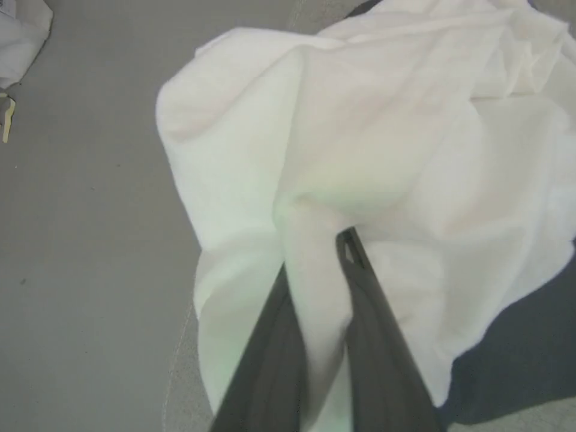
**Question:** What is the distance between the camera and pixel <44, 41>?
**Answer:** 0.840 meters

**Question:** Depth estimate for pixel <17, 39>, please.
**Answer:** 0.760 meters

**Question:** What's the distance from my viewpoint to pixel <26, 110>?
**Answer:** 0.902 meters

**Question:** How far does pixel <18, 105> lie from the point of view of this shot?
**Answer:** 0.915 meters

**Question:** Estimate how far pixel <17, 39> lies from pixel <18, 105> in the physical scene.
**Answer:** 0.229 meters

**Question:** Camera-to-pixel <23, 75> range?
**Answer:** 0.889 meters

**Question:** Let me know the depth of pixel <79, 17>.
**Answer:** 0.852 meters

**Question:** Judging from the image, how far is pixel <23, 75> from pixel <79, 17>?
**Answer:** 0.244 meters

